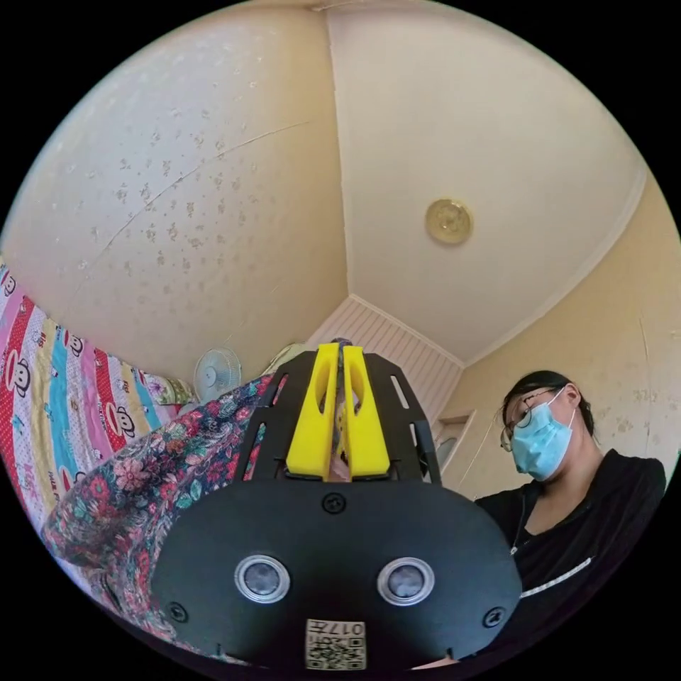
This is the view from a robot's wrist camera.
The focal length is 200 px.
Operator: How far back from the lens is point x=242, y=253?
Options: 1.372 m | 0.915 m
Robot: 1.372 m
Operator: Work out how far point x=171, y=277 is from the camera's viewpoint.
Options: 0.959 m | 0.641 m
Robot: 0.959 m
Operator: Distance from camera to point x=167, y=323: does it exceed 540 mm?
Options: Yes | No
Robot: Yes
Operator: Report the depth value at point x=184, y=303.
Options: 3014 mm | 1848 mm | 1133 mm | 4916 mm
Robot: 1133 mm
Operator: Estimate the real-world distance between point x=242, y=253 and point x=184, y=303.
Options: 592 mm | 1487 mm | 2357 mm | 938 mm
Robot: 592 mm
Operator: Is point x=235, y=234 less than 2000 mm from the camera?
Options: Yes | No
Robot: Yes
